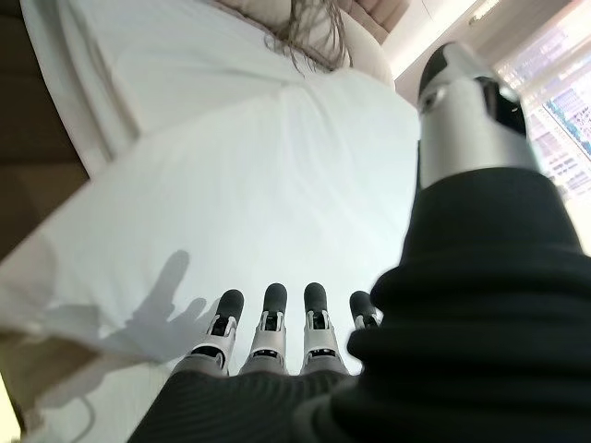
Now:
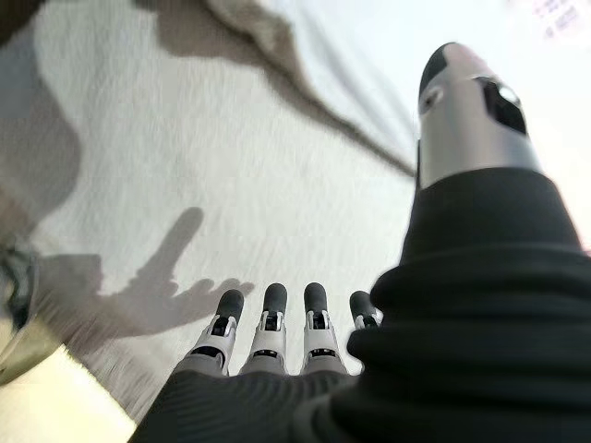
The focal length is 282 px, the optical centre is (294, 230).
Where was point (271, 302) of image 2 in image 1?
on the gripper
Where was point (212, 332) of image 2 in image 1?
on the gripper
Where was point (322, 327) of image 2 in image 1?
on the gripper
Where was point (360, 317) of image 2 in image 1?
on the gripper
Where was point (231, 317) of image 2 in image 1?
on the gripper
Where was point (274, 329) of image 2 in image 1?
on the gripper
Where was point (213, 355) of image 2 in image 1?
on the gripper
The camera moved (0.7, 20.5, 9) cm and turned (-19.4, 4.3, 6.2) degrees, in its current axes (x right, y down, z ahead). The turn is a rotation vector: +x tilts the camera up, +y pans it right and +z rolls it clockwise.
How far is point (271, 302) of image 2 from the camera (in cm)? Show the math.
Same point in image 1: it moves with the camera, so can't triangulate
Depth by eye: about 14.7 cm
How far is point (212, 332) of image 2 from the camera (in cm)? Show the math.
Same point in image 1: it moves with the camera, so can't triangulate
Depth by eye: about 12.4 cm
